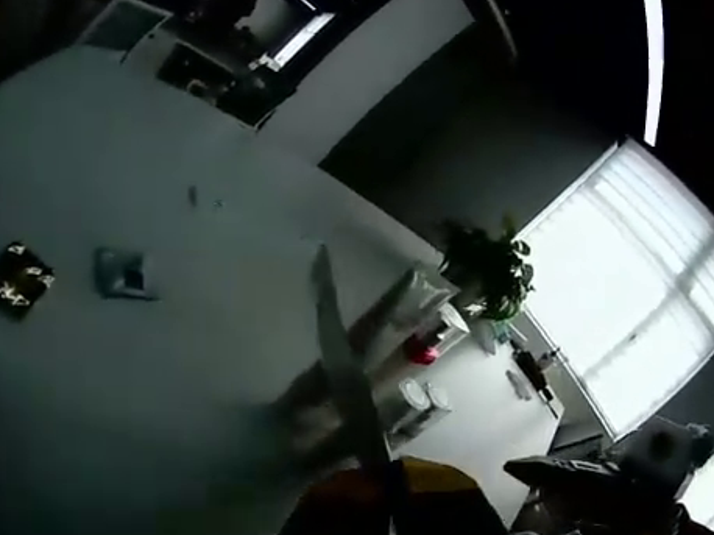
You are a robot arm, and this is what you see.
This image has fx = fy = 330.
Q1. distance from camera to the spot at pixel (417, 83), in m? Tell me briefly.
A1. Roughly 2.79 meters.

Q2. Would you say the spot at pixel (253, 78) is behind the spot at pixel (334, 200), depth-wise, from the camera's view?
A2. yes

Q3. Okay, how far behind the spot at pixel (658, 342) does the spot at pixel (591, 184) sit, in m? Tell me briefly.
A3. 0.60 meters farther.

